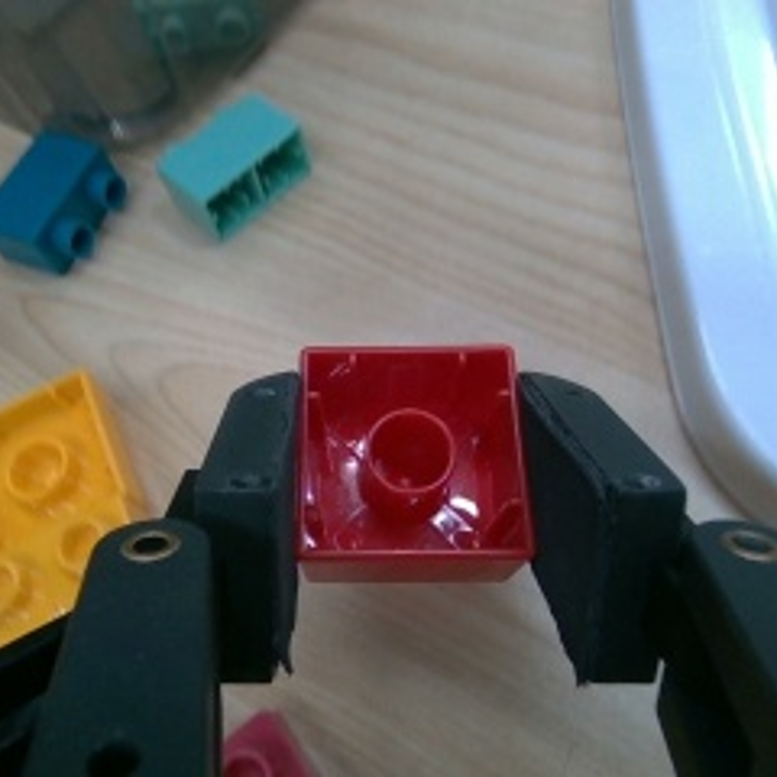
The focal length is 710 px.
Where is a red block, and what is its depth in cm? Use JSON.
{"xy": [412, 461], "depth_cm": 10.1}
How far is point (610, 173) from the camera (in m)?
0.167
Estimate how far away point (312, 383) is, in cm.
10.3
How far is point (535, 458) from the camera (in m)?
0.090
